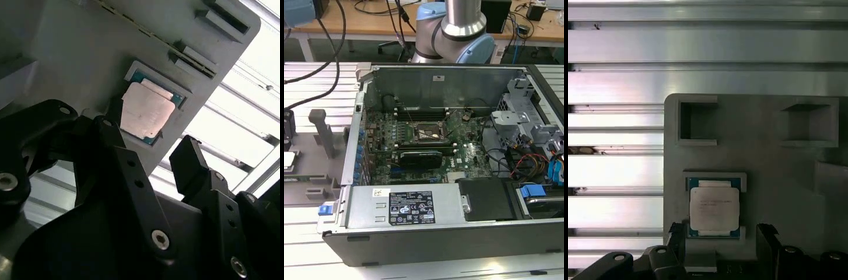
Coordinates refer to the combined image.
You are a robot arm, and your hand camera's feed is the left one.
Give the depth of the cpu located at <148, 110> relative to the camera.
It's about 19.4 cm away.
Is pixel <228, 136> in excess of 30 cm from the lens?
No
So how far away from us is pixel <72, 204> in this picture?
Close to 27.3 cm.
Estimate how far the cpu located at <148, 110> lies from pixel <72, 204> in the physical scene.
They're about 15.6 cm apart.
